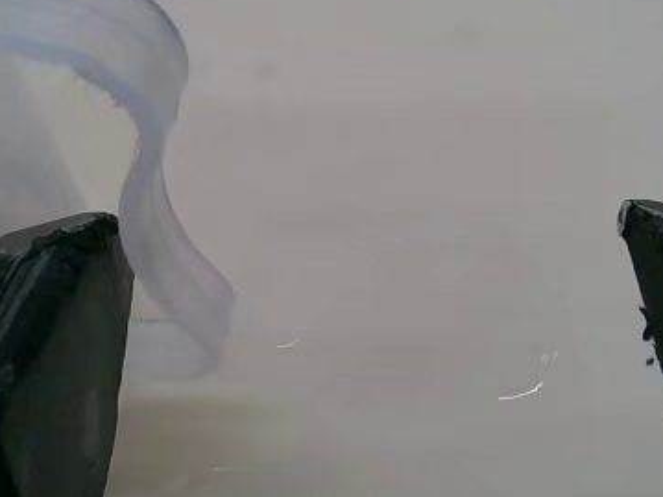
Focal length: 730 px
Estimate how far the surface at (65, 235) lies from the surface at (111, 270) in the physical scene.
~1.0 cm
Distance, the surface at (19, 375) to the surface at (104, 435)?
About 2.1 cm.
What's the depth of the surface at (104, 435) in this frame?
It's roughly 8.1 cm from the lens.
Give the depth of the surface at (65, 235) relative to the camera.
Depth: 8.0 cm.
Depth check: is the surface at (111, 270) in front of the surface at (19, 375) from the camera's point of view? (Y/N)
N.
